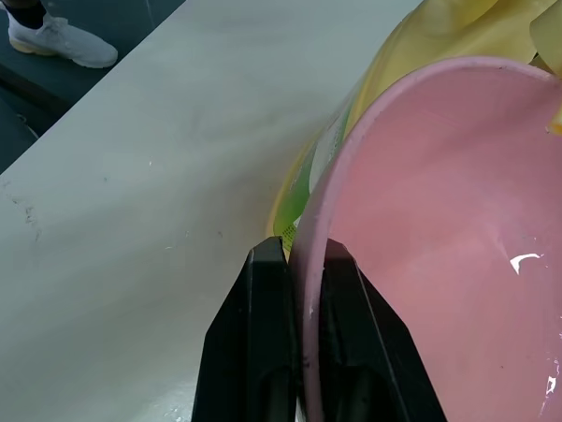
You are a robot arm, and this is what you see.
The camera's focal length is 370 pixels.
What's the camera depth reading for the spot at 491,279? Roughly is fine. Its depth is about 144mm.
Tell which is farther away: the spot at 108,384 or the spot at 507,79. It's the spot at 108,384.
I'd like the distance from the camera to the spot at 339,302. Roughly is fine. Close to 66mm.
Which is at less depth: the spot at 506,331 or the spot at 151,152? Closer: the spot at 506,331
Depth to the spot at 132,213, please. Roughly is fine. The camera is 262mm from the spot at 132,213.
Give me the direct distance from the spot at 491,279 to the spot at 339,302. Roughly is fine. I get 107mm.
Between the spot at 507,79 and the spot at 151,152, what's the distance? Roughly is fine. Just about 245mm.
